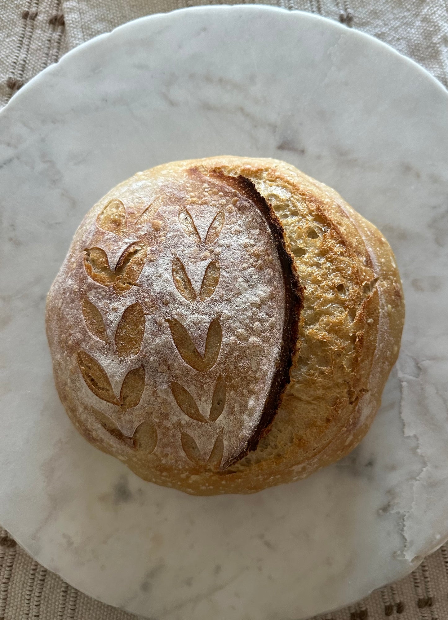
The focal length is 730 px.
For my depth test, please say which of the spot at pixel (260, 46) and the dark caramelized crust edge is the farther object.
That's the spot at pixel (260, 46).

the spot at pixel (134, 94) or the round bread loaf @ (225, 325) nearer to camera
The round bread loaf @ (225, 325).

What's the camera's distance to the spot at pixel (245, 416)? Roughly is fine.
Around 43 centimetres.

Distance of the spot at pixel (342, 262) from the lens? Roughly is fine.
Roughly 44 centimetres.

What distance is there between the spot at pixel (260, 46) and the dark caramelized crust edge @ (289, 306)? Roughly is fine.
It comes to 23 centimetres.

